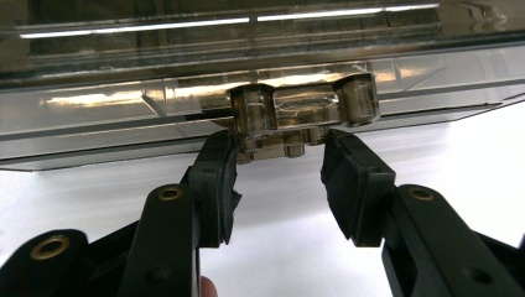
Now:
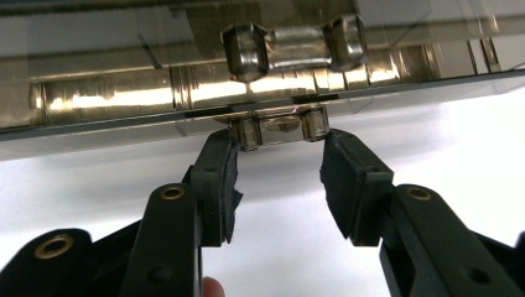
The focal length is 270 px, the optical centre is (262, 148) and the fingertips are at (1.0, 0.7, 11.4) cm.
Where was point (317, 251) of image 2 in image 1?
[317, 255]
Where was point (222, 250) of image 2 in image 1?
[221, 253]
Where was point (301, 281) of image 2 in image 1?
[300, 284]
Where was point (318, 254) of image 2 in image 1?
[318, 257]
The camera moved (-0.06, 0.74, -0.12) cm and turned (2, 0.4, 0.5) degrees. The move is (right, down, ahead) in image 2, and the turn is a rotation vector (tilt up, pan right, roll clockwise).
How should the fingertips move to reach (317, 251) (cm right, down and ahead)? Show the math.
Same point in image 1: (317, 255)
Lens distortion: small
Without the rotation = (317, 255) rotated by (-2, -0.4, -0.5) degrees = (317, 265)
Disparity in y = 265 - 251 = 14 px
Pixels from centre = 265 - 148 = 117 px
Depth = (focal length × move down - pixels from centre × move ahead) / disparity = (270 × 0.74 - 117 × (-0.12)) / 14 = (199.8 - (-14.04)) / 14 = 213.84 / 14 = 15.3 cm
Right of the camera = (x - centre x) × depth / focal length = (317 - 262) × 15.3 / 270 = 3.1 cm
Down from the camera = (y - centre y) × depth / focal length = (251 - 148) × 15.3 / 270 = 5.8 cm
From the fingertips = (right, down, depth) - fingertips = (3.1, 5.8, 15.3) - (1.0, 0.7, 11.4) = (2.1, 5.1, 3.9) cm
Between the fingers? no
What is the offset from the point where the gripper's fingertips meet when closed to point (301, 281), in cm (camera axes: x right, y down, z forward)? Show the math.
Same point in image 1: (300, 284)
Lens distortion: small
Without the rotation = (300, 284) rotated by (-2, -0.4, -0.5) degrees = (300, 296)
Disparity in y = 296 - 281 = 15 px
Pixels from centre = 296 - 148 = 148 px
Depth = (focal length × move down - pixels from centre × move ahead) / disparity = (270 × 0.74 - 148 × (-0.12)) / 15 = (199.8 - (-17.76)) / 15 = 217.56 / 15 = 14.5 cm
Right of the camera = (x - centre x) × depth / focal length = (301 - 262) × 14.5 / 270 = 2.1 cm
Down from the camera = (y - centre y) × depth / focal length = (281 - 148) × 14.5 / 270 = 7.1 cm
From the fingertips = (right, down, depth) - fingertips = (2.1, 7.1, 14.5) - (1.0, 0.7, 11.4) = (1.1, 6.4, 3.1) cm
Between the fingers? no
